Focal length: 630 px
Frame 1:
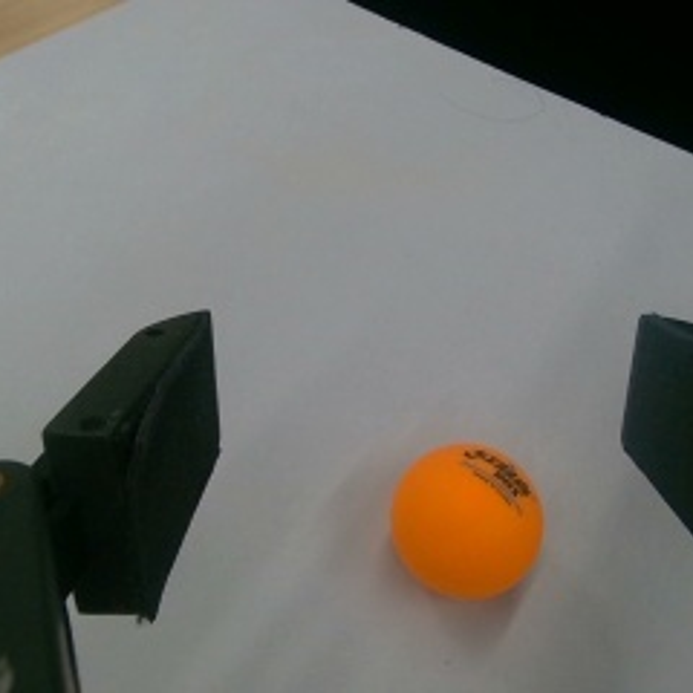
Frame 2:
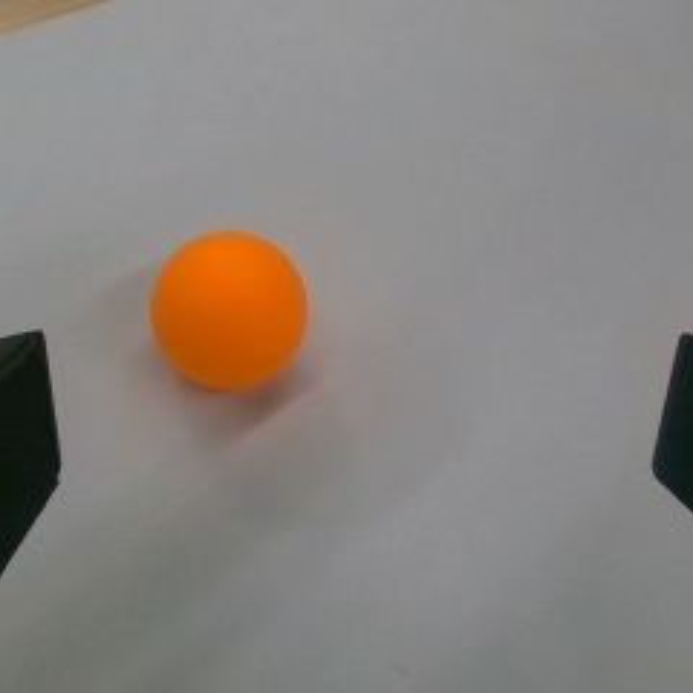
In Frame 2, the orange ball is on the left.
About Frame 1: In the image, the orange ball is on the right.
